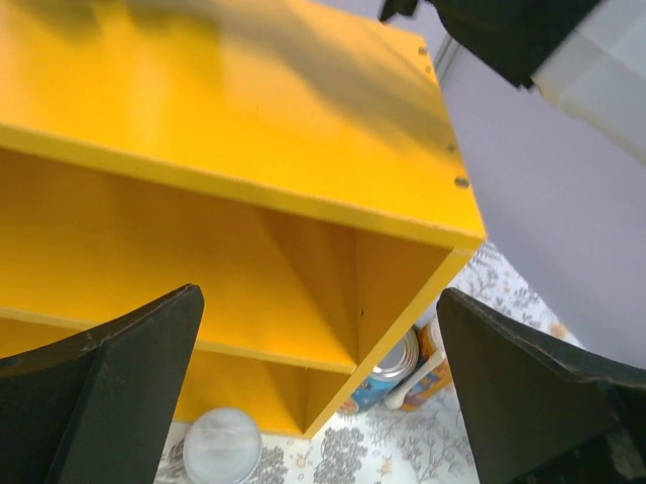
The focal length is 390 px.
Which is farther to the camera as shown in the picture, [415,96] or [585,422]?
[415,96]

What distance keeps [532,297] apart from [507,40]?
2.012 ft

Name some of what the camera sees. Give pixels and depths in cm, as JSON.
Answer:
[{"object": "pale-lidded can", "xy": [222, 444], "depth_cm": 34.8}]

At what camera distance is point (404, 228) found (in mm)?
181

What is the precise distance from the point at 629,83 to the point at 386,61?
162mm

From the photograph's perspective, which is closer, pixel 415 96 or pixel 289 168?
pixel 289 168

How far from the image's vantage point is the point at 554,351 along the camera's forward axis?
0.09 m

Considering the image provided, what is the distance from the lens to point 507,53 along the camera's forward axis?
169 millimetres

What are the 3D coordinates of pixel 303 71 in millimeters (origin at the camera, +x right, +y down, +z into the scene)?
(-13, -108, 239)

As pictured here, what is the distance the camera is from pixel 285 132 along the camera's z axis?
19.3 centimetres

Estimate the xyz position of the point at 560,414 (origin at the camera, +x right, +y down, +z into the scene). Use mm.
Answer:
(45, 32, 73)

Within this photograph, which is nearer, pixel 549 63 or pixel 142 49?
pixel 549 63

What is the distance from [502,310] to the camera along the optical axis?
64.1cm

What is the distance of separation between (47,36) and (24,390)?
20.0 cm

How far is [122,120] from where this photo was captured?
0.549ft

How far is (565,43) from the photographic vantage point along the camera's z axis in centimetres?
15.8

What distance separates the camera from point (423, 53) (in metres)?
0.32

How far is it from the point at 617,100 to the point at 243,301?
10.01 inches
